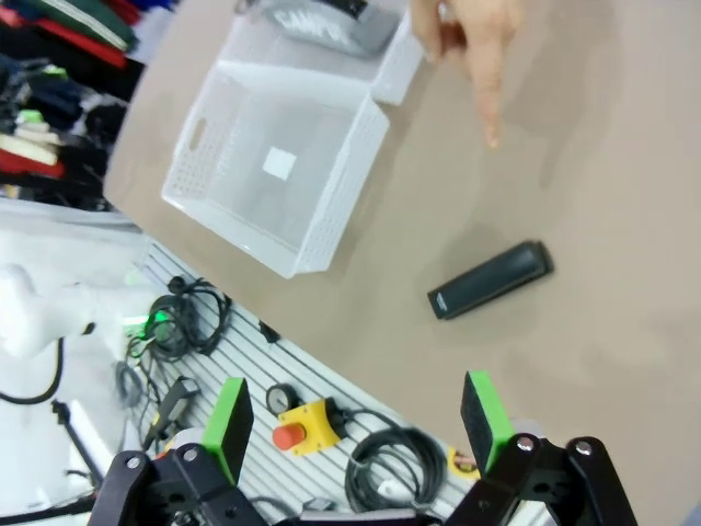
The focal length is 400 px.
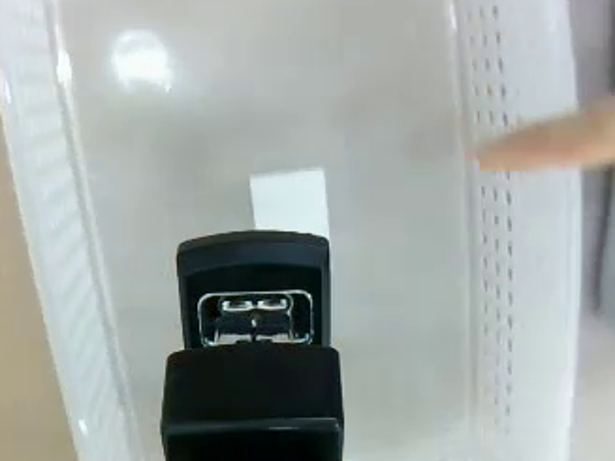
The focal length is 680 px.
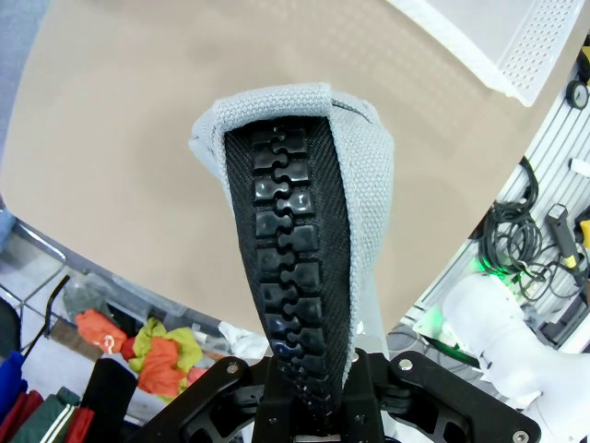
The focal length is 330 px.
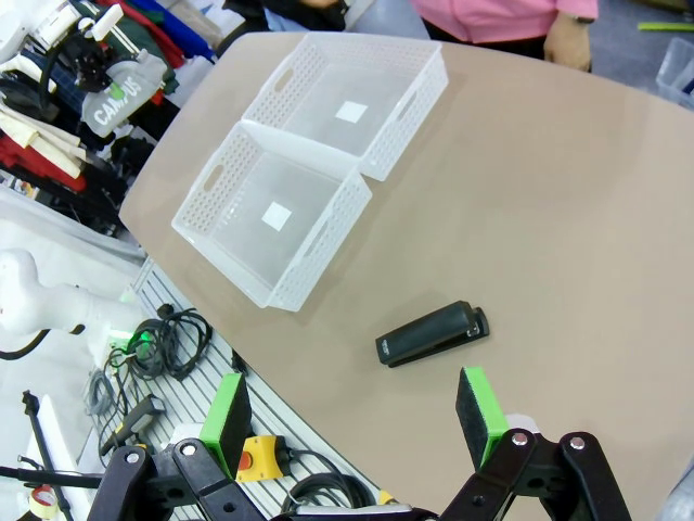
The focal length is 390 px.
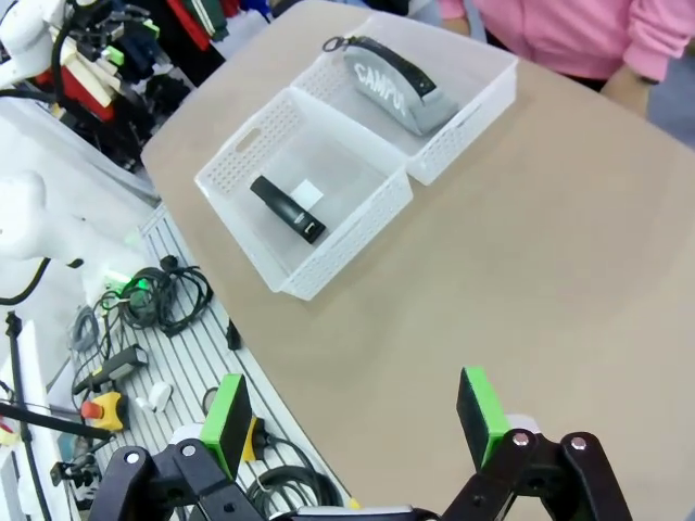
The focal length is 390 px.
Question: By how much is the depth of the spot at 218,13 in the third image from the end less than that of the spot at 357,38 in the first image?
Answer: 14.8 cm.

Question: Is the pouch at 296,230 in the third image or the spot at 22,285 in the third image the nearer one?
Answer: The pouch at 296,230 in the third image.

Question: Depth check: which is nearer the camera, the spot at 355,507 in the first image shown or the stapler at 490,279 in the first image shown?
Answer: The stapler at 490,279 in the first image shown.

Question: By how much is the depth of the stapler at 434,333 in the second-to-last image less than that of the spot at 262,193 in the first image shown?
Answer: 14.8 cm.

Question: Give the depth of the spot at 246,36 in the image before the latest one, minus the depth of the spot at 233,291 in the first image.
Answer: 36.7 cm.

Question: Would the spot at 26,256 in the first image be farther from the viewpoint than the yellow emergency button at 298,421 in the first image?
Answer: Yes.

